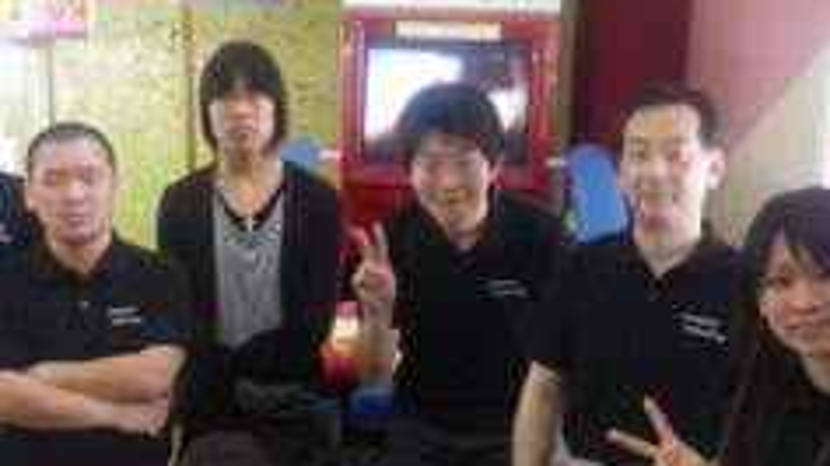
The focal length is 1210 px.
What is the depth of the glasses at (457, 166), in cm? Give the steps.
Edges: (409, 168), (491, 166)
Physical size: about 14.9 cm
Size in the image = sqrt((491 - 409)^2 + (168 - 166)^2) = 82 px
Distance from the camera = focal length * physical size / size in the image = 1210 * 14.9 / 82 = 219.9 cm
